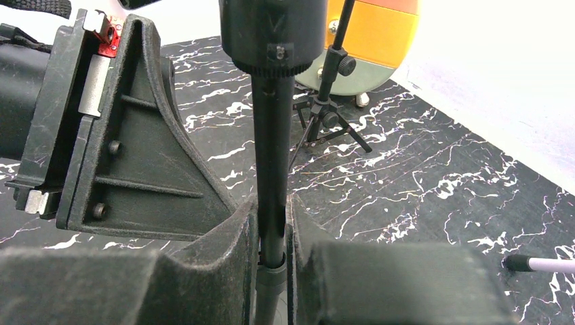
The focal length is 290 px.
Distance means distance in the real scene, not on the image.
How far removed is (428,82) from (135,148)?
60.5 cm

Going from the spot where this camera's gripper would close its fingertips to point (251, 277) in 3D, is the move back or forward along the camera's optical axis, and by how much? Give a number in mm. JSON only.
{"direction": "back", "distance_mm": 48}

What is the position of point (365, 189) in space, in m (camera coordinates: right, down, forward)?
(0.106, 0.034, 0.404)

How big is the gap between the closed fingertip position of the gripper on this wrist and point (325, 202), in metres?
0.24

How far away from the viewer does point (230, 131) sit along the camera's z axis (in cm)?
45.0

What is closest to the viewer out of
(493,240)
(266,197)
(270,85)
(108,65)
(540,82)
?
(270,85)

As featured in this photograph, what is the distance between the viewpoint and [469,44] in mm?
519

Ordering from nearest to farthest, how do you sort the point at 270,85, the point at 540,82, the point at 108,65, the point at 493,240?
the point at 270,85 → the point at 108,65 → the point at 493,240 → the point at 540,82

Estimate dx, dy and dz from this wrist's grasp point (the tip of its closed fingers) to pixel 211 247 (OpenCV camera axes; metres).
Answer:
(-0.013, 0.004, -0.071)

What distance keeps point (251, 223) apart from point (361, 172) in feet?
1.12

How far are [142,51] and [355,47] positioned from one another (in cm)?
38.1

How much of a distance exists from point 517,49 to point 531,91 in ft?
0.24

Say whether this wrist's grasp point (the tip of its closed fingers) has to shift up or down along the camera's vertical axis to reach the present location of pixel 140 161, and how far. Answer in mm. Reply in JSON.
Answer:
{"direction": "up", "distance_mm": 20}

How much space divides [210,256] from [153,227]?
8.5 cm

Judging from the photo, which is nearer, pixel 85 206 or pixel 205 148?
pixel 85 206

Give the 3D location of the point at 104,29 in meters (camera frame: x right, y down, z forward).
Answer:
(-0.081, -0.060, 0.128)

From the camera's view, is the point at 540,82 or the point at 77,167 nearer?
the point at 77,167

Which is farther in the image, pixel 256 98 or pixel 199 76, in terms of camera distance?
pixel 199 76

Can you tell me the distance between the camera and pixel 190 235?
146 mm

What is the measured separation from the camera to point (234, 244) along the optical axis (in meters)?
0.08

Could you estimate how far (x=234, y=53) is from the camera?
7.2cm

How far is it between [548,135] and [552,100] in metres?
0.06

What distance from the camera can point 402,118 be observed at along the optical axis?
0.54m

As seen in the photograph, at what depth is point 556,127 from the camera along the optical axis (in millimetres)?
460

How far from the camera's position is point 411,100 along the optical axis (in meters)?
0.58

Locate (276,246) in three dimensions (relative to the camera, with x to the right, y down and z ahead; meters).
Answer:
(-0.005, 0.035, 0.127)

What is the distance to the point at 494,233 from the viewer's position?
0.38 meters
